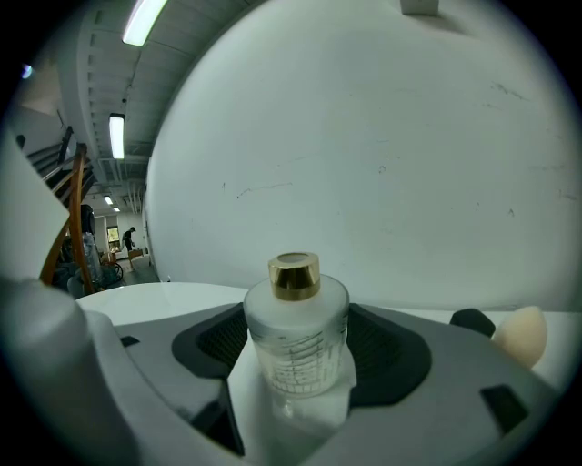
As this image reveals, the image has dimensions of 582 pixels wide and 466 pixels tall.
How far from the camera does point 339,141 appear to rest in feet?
0.526

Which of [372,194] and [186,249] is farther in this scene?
[186,249]

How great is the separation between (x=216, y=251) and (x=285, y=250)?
249 millimetres

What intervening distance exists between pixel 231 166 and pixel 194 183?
0.814 ft

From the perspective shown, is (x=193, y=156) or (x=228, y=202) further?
(x=193, y=156)

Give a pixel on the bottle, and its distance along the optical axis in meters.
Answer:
(296,331), 0.062 meters

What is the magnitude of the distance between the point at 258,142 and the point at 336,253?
245mm

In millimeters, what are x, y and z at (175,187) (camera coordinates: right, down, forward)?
(-589, -233, 547)

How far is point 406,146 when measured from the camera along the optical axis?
11.8 cm

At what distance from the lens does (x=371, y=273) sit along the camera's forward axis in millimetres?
166

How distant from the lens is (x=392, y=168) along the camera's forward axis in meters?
0.133

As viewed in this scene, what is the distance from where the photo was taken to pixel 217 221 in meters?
0.342

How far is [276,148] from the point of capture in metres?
0.214

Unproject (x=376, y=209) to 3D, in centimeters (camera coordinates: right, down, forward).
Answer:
(10.2, -2.9, 15.2)

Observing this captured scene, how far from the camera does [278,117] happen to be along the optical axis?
0.664 feet

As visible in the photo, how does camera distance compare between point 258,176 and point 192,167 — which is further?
point 192,167

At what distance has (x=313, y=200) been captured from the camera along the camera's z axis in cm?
19.4

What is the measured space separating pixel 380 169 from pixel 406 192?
41 mm
